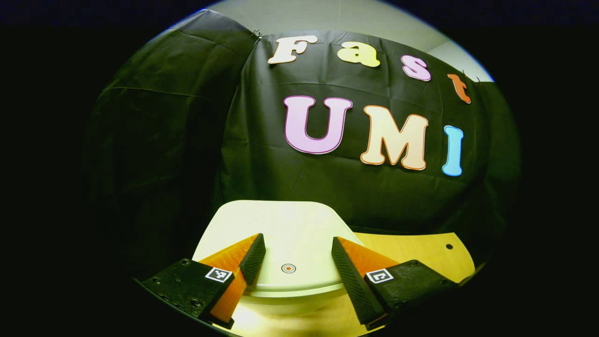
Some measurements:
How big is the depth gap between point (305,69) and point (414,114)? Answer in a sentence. Point (305,69) sits deeper in the scene than point (414,114), by 9.7 cm.
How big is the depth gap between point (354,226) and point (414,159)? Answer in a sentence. Point (354,226) sits deeper in the scene than point (414,159), by 19.0 cm.
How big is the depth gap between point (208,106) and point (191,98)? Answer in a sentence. Point (208,106) sits deeper in the scene than point (191,98), by 12.0 cm.
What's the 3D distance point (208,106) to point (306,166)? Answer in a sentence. Between point (208,106) and point (306,166), the distance is 58.9 cm.
